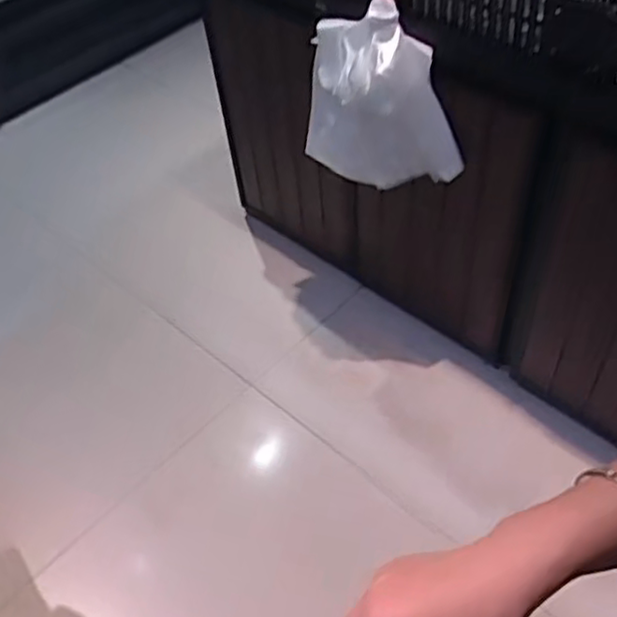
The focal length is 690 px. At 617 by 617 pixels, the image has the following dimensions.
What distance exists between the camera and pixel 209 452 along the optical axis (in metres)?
1.676

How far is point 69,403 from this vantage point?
5.881 ft

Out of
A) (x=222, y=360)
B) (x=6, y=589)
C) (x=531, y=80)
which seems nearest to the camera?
(x=531, y=80)

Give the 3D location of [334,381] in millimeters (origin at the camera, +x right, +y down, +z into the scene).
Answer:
(65, 180, 1701)

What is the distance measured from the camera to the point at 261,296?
1900 mm

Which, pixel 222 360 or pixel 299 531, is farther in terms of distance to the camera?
pixel 222 360

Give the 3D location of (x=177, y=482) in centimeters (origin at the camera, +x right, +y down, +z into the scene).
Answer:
(-31.1, 41.4, 163.9)

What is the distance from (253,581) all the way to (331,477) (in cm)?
28.1

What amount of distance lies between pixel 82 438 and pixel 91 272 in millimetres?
595

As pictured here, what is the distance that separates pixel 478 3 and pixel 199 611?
1.277 m

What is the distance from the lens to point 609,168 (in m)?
1.064

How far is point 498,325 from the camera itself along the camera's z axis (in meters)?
1.682

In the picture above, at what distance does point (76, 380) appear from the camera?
1.829 meters

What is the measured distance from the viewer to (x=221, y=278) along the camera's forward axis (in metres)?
1.917

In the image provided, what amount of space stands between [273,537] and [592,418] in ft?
2.467

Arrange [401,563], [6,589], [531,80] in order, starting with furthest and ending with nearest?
[6,589]
[531,80]
[401,563]

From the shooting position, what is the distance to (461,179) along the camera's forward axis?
52.79 inches

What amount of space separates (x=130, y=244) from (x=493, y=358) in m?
1.057

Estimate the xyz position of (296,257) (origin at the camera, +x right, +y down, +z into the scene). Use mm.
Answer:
(-35, -146, 1984)

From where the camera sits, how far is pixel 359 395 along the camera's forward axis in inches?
65.45

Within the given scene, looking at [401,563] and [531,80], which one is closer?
[401,563]

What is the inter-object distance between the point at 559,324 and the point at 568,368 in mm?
122

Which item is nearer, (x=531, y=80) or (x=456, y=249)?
(x=531, y=80)
